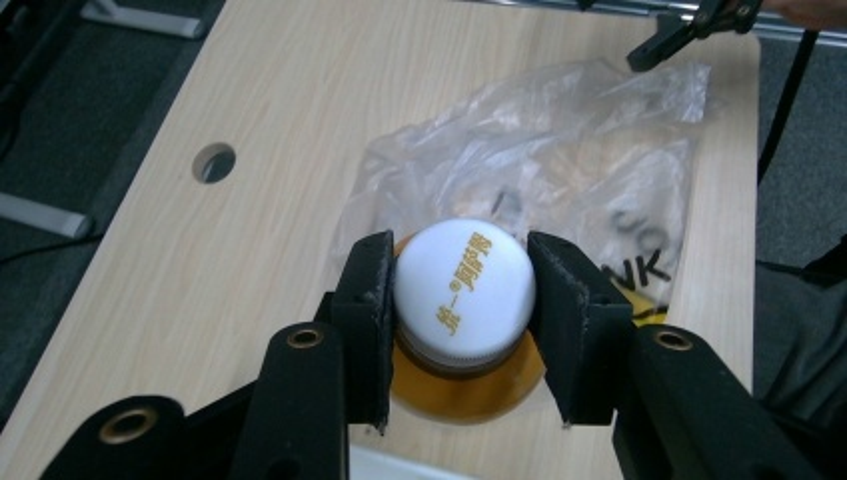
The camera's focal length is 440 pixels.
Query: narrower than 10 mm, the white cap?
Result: No
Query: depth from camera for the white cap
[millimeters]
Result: Roughly 88 mm.
